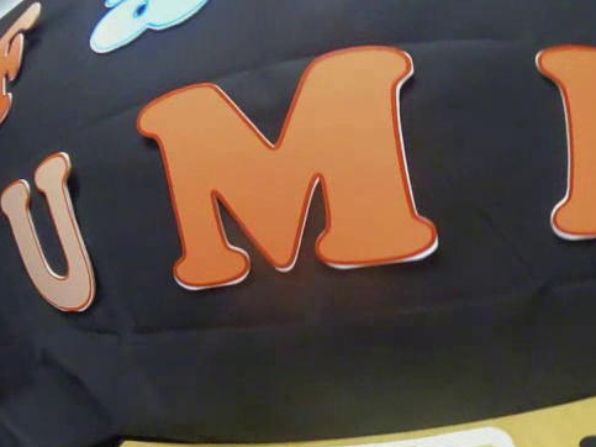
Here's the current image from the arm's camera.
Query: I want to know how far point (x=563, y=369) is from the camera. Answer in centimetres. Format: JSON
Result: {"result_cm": 45}
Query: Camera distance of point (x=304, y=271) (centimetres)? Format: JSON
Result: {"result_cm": 50}
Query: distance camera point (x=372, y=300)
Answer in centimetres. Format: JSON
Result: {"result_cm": 49}
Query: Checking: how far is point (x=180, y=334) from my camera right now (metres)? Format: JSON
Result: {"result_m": 0.58}
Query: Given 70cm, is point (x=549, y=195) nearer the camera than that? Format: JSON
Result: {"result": true}
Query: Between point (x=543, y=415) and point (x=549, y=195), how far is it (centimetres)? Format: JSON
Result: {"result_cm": 42}
